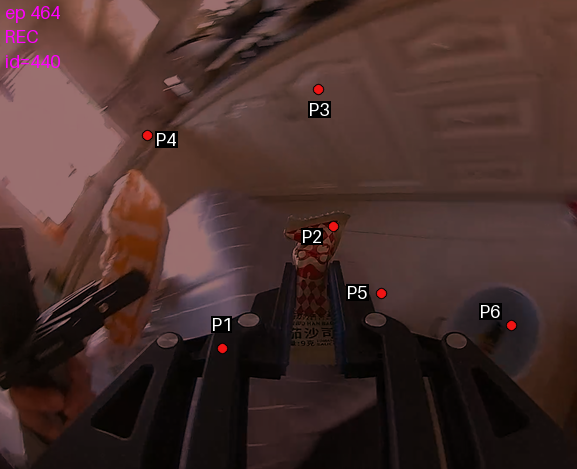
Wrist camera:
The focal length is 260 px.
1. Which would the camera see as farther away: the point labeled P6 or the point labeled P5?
point labeled P5
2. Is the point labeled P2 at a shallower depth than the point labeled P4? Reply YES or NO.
YES
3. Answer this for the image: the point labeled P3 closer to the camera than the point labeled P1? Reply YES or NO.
NO
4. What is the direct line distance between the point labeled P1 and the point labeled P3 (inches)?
31.5
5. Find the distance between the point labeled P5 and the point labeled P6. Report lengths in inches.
19.5
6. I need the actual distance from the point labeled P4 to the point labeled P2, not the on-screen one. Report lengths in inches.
81.3
